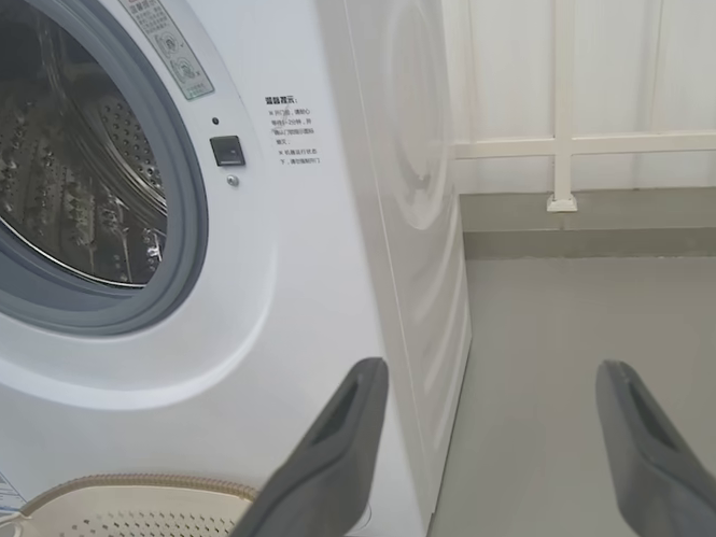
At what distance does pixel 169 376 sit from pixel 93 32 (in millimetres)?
298

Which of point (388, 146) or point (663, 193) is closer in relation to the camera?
point (388, 146)

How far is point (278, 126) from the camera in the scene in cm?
38.6

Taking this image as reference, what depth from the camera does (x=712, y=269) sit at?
0.990m

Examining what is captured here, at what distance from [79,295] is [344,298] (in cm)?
30.4

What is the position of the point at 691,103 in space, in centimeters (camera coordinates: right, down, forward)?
(72.6, -37.2, 108.9)

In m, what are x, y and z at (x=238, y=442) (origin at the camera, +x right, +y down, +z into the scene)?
(-0.119, 0.176, 0.551)

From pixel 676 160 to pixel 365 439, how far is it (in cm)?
141.5

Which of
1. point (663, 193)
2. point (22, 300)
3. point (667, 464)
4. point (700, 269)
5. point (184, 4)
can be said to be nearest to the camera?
point (667, 464)

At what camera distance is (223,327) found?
508 millimetres

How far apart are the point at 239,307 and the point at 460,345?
0.401 m

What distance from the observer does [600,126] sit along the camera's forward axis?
1193 millimetres

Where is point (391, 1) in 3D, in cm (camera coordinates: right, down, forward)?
(3.0, -22.6, 48.2)

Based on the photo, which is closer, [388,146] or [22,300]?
[388,146]

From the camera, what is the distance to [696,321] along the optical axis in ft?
2.772

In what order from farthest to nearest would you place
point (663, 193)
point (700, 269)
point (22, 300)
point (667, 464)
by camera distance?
point (663, 193)
point (700, 269)
point (22, 300)
point (667, 464)

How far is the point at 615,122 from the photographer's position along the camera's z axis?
3.865ft

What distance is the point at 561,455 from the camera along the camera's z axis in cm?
64.7

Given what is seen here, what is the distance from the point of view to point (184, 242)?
47.6 centimetres

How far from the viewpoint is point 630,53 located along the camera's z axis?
1.113 m

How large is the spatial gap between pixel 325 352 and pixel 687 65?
1.072m

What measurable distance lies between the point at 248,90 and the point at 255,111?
0.042 feet

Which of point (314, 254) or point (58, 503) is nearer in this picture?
point (314, 254)
